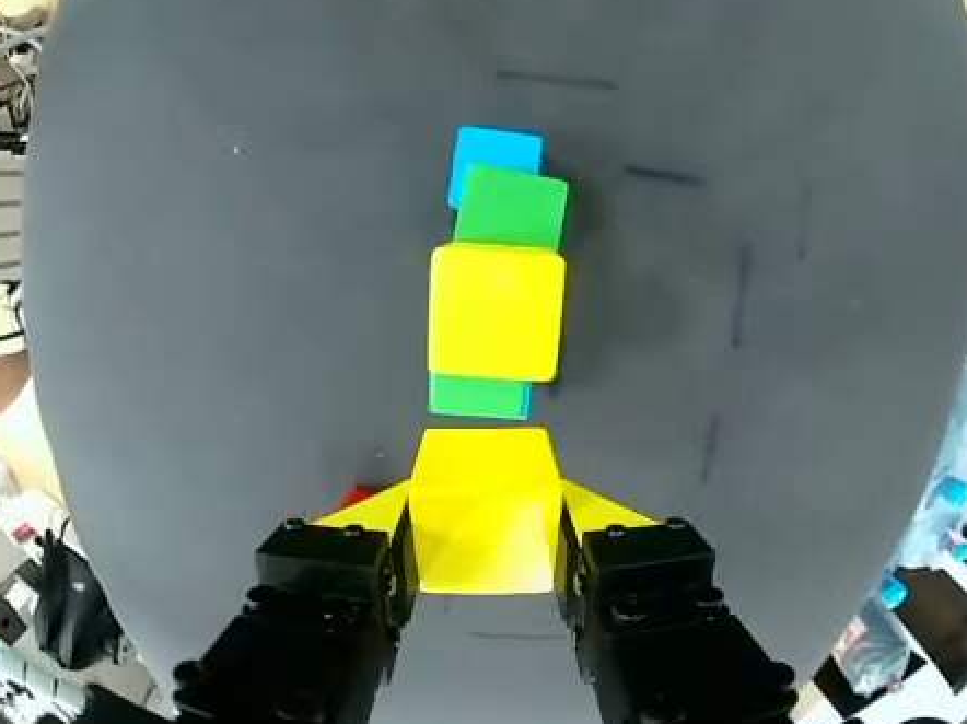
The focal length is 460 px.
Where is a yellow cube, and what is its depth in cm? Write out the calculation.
Location: (495, 296)
Opposite edges: (489, 378), (500, 245)
Apparent size = √((500 - 489)² + (378 - 245)²) = 133 px
Physical size ≈ 3.1 cm
Distance = focal length × physical size / apparent size = 460 × 3.1 / 133 = 10.7 cm
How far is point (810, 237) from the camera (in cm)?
18.6
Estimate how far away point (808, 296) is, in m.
0.192
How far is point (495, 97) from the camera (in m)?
0.178
